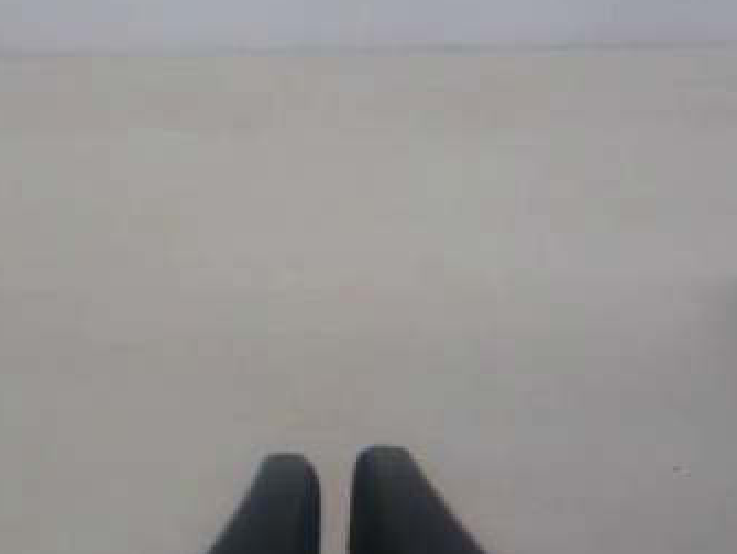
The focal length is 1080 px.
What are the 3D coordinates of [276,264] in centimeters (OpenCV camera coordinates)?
(-4.0, -0.5, 47.1)

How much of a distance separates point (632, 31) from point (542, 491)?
394 mm

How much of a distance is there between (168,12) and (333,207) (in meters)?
0.21

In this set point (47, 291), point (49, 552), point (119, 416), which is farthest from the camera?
point (47, 291)

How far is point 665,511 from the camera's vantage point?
1.157 ft

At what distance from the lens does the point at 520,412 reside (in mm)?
392

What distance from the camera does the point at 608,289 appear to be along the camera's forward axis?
1.506ft

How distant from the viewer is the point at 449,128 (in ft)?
1.91

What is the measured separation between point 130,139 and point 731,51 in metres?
0.37

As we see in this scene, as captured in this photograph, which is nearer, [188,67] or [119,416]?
[119,416]

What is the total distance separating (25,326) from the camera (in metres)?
0.43

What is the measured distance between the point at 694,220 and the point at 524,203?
7.7cm

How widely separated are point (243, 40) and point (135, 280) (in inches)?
9.70

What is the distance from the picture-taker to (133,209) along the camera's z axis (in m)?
0.51

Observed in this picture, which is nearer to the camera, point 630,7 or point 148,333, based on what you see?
point 148,333

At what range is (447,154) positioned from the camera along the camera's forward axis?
560 mm

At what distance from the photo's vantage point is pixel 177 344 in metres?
0.42

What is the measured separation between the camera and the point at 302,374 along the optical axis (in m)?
0.41

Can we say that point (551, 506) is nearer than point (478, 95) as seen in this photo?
Yes

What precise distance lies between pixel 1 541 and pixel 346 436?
0.12m

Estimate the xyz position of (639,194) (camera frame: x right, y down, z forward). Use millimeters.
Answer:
(130, -40, 527)

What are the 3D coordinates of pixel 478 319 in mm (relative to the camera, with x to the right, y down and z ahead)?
(44, 17, 439)

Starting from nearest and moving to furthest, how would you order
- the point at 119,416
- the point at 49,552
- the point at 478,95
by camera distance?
the point at 49,552 → the point at 119,416 → the point at 478,95
